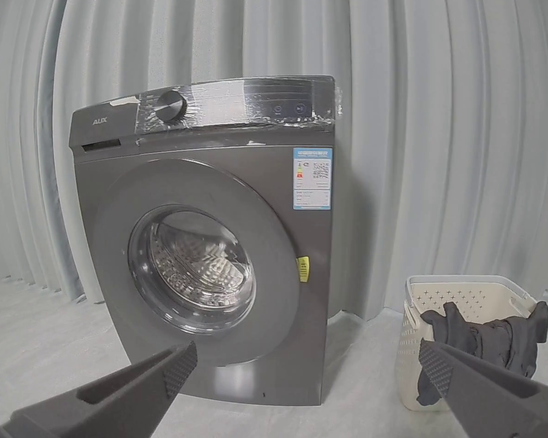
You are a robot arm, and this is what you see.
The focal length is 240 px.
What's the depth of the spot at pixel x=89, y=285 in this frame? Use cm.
About 108.1 centimetres.
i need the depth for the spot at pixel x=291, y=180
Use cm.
42.0 centimetres, roughly.
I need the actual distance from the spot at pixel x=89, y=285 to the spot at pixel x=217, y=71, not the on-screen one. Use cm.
Around 120.4 centimetres, point to point.
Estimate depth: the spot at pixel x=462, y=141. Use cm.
Approximately 73.6 centimetres.
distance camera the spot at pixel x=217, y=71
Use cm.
Roughly 79.9 centimetres.
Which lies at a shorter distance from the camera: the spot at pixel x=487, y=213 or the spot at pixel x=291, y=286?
The spot at pixel x=291, y=286 is the nearer one.
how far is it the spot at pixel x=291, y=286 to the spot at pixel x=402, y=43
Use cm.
About 93.6 centimetres apart.
